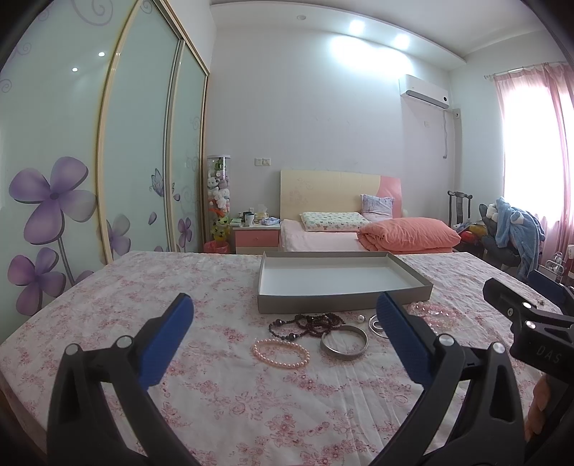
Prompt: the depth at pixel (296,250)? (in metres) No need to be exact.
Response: 1.5

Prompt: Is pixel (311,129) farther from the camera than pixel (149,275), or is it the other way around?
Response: pixel (311,129)

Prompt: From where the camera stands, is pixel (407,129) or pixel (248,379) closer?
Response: pixel (248,379)

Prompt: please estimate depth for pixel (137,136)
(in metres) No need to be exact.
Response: 1.0

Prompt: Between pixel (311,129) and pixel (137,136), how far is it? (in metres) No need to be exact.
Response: 1.8

